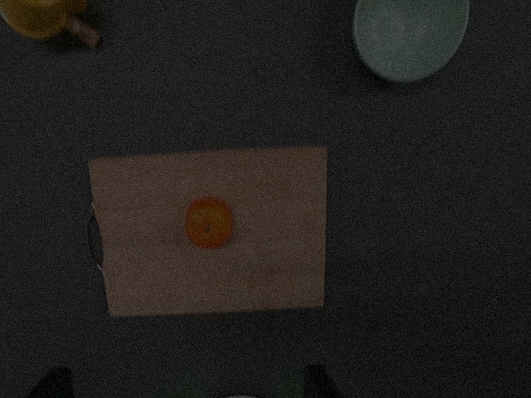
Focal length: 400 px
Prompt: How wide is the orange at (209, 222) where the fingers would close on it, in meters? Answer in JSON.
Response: {"value_m": 0.062}

